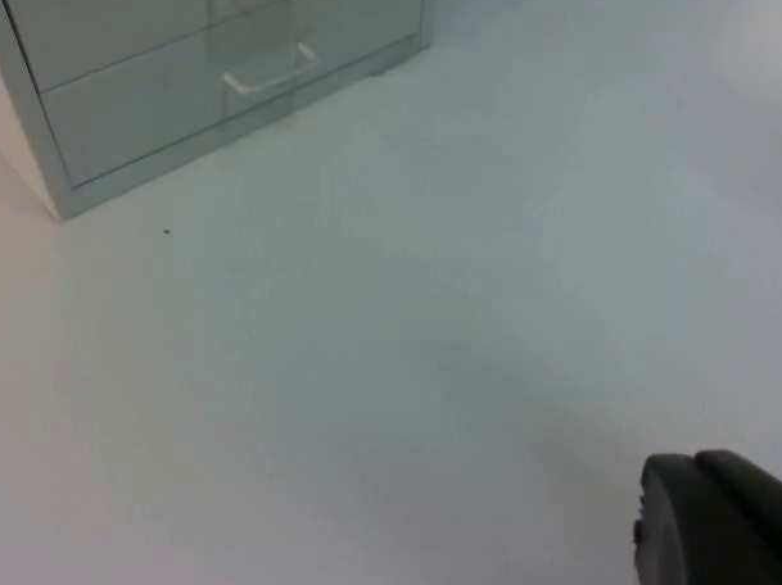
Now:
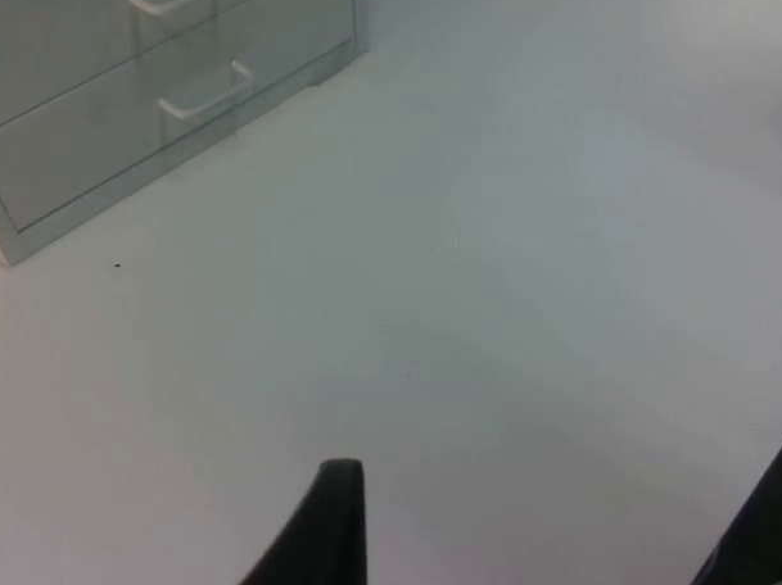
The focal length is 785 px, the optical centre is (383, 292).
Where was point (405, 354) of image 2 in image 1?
[440, 351]
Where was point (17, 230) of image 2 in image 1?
[72, 185]
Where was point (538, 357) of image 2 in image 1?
[574, 369]
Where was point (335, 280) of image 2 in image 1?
[378, 270]
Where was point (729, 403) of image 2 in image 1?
[763, 437]
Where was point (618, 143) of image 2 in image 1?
[674, 164]
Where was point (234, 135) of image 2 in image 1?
[291, 116]
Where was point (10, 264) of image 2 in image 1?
[61, 219]
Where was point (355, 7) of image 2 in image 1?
[424, 1]
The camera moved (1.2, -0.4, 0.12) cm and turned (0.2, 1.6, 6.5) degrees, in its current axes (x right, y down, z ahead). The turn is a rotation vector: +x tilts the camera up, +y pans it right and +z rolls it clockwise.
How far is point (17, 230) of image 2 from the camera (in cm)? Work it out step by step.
Same point in image 1: (72, 185)
Lens distortion: small
With the camera's turn undone = (72, 185) rotated by (-0.2, -1.6, -6.5) degrees = (36, 224)
Parallax in x = 36 - 17 = 19 px
Pixels from centre = 36 - 383 = -347 px
Depth = (focal length * move right - pixels from centre * move ahead) / parallax = (785 * 1.2 - (-347) * 0.12) / 19 = (942 - (-41.64)) / 19 = 983.64 / 19 = 51.8 cm
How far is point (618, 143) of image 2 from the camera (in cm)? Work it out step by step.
Same point in image 1: (674, 164)
Lens distortion: small
With the camera's turn undone = (674, 164) rotated by (-0.2, -1.6, -6.5) degrees = (633, 137)
Parallax in x = 633 - 618 = 15 px
Pixels from centre = 633 - 383 = 250 px
Depth = (focal length * move right - pixels from centre * move ahead) / parallax = (785 * 1.2 - 250 * 0.12) / 15 = (942 - 30) / 15 = 912 / 15 = 60.8 cm
